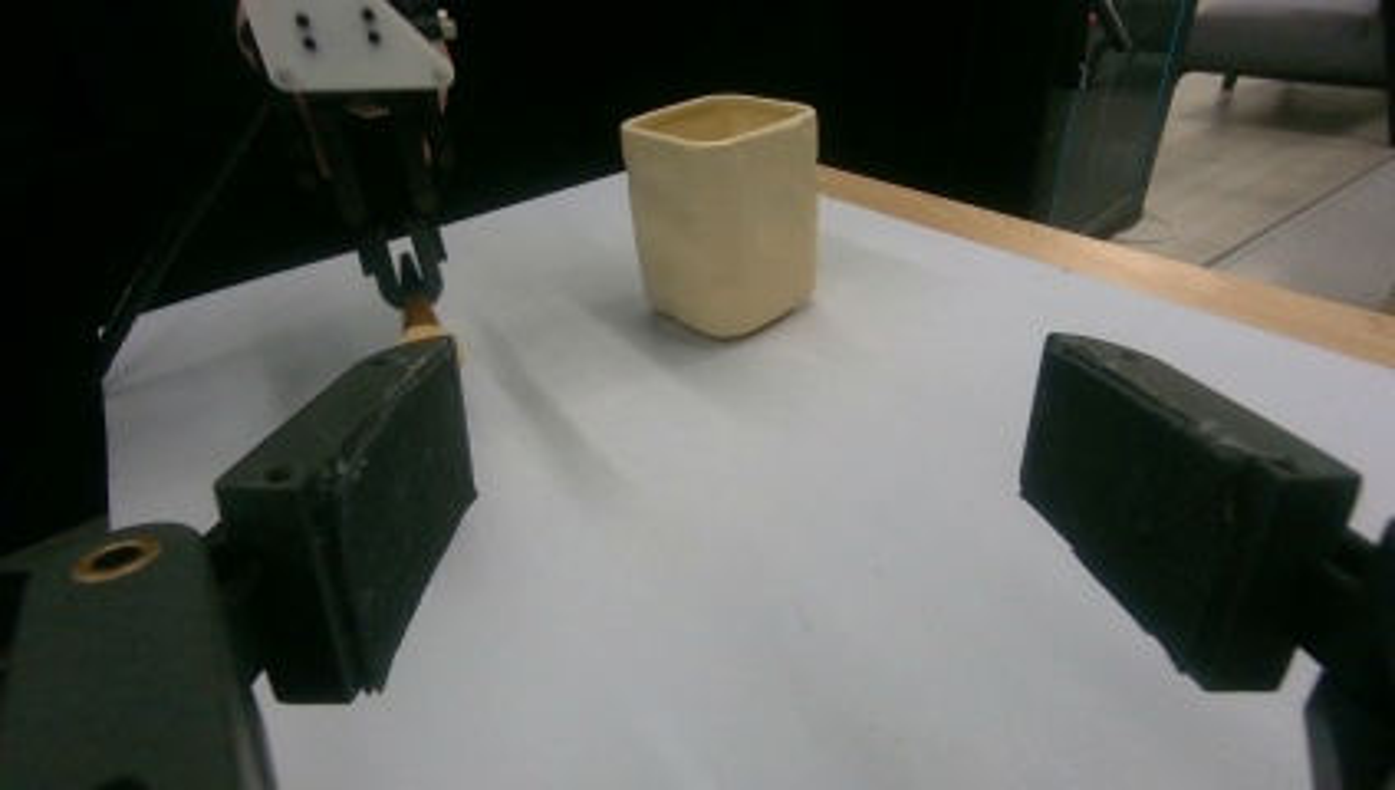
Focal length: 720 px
Judging from the image, the cup is about 14.0cm long.
A grasp on the cup requires a jaw opening of about 9.7cm.
The image puts the cup at a depth of 33.2cm.
